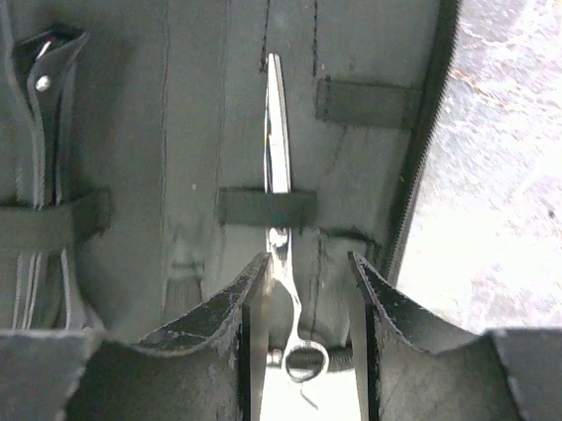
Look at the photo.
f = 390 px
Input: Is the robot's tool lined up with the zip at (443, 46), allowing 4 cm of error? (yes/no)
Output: no
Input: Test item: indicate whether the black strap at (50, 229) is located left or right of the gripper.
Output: left
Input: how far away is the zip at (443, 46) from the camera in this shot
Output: 15.5 cm
